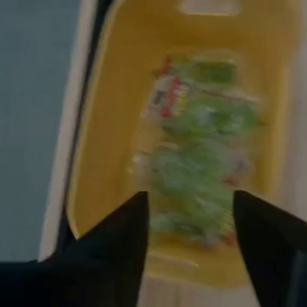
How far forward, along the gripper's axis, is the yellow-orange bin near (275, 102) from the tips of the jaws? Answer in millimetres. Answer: 60 mm forward.
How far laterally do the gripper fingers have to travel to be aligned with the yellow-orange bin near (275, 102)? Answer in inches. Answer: 2.1 in to the right, more or less.
